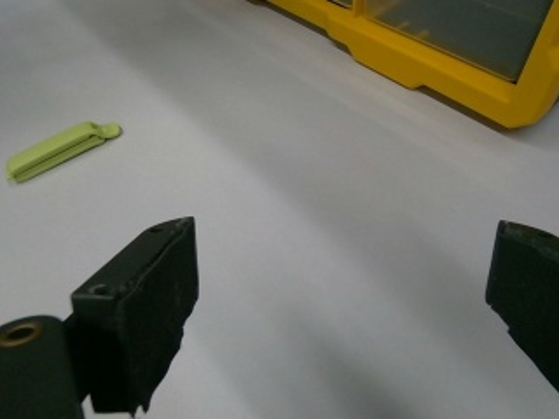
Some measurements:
width of the green clip located at (88,135)	16 mm
the green clip located at (88,135) depth from viewpoint	229 mm
